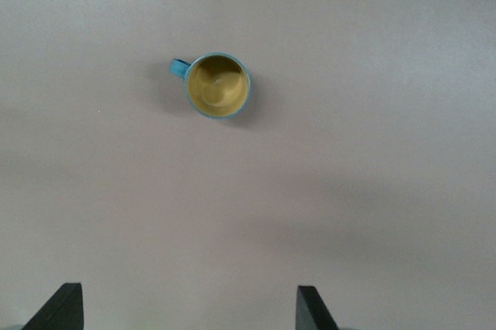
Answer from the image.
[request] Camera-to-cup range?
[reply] 54.1 centimetres
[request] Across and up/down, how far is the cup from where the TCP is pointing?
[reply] Right by 1.6 centimetres; up by 13.5 centimetres
